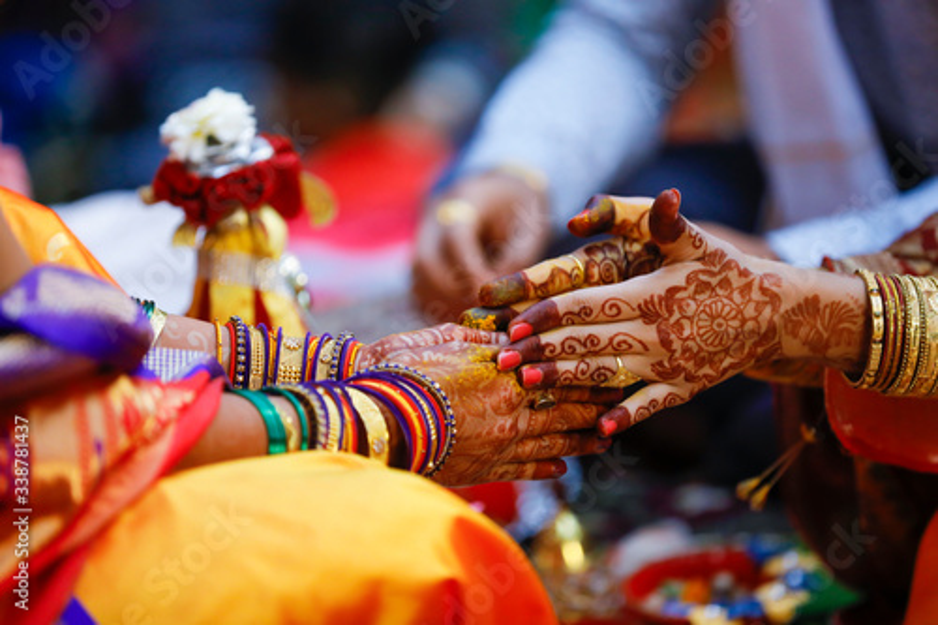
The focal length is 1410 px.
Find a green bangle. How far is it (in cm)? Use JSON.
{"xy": [269, 419], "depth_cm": 73.4}
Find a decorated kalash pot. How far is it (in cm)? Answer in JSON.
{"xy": [239, 211], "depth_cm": 100.8}
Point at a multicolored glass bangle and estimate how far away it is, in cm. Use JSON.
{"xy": [439, 398], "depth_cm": 80.1}
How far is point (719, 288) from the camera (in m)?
0.849
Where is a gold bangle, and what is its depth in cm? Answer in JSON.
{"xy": [908, 338], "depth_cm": 85.0}
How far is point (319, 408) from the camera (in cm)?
74.7
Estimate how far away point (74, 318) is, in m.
0.661
